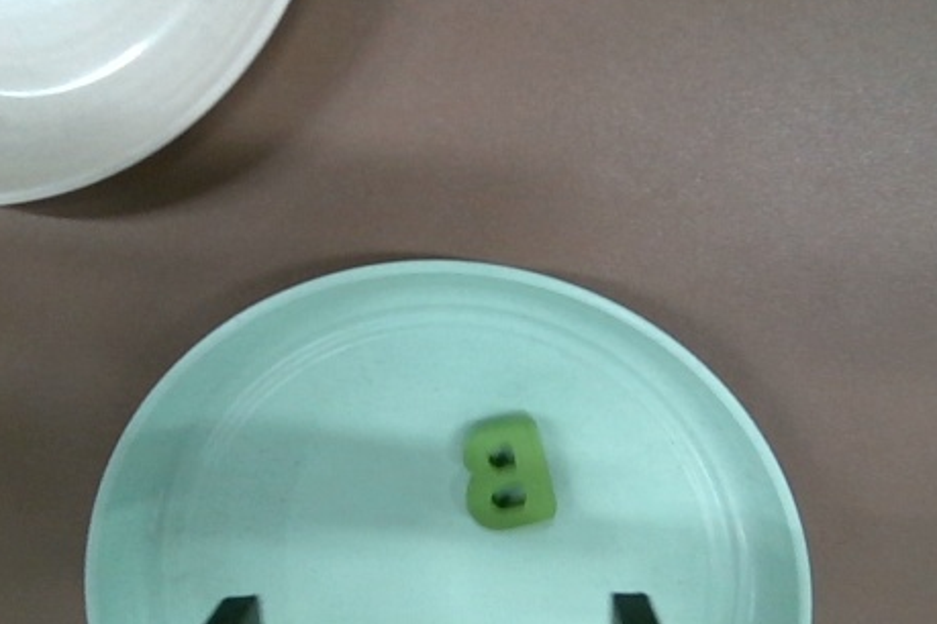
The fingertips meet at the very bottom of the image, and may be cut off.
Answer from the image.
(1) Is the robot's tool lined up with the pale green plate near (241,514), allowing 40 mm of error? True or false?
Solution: False.
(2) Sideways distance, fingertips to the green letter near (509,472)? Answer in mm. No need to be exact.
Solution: right by 17
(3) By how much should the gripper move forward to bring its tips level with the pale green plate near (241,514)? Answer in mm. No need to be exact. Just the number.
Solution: 66
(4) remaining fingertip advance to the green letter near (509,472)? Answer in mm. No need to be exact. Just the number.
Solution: 57
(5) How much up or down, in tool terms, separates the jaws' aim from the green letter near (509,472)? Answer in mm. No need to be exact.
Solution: up by 15
